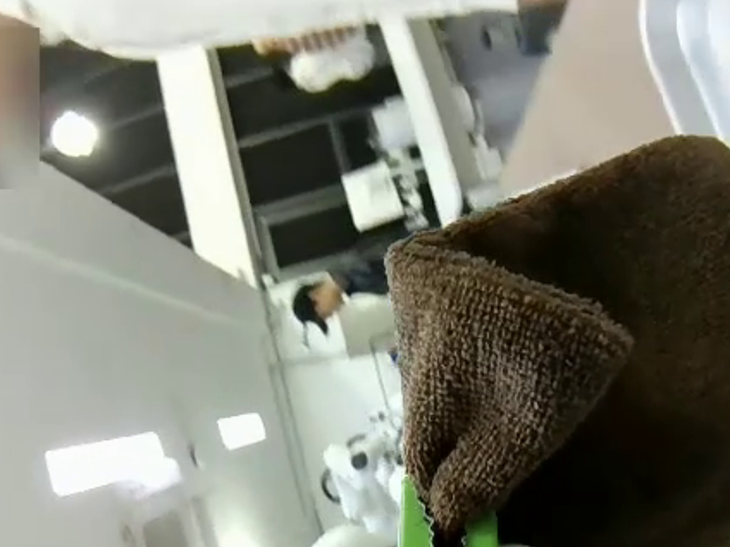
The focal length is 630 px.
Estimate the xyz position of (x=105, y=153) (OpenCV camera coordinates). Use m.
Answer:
(-2.819, -1.363, 6.442)

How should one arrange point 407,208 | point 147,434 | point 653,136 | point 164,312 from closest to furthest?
1. point 653,136
2. point 147,434
3. point 164,312
4. point 407,208

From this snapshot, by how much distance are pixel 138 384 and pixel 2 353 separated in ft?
3.812

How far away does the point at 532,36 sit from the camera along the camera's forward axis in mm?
2086

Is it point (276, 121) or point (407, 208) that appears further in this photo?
point (276, 121)

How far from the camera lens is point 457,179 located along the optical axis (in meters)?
1.926

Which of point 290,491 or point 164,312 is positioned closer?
point 164,312

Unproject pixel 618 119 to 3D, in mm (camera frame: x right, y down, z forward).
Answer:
(245, -151, 563)

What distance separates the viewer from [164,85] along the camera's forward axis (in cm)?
658.1

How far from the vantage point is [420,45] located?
208.5cm

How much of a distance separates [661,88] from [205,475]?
3.822 metres

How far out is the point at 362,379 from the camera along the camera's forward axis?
6.257 meters

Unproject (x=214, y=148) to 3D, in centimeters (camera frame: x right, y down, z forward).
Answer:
(-158.3, -134.9, 648.5)

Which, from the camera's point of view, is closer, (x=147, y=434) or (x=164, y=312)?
(x=147, y=434)

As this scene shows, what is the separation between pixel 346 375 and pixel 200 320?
2.065m

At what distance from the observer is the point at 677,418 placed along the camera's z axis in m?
0.126

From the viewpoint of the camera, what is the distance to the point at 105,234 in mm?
3452

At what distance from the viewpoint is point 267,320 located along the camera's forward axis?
20.771ft

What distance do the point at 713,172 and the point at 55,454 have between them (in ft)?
8.881

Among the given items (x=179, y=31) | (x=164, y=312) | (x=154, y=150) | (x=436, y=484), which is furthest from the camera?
(x=154, y=150)

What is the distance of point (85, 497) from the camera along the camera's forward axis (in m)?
2.428

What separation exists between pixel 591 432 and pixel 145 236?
4.235 metres
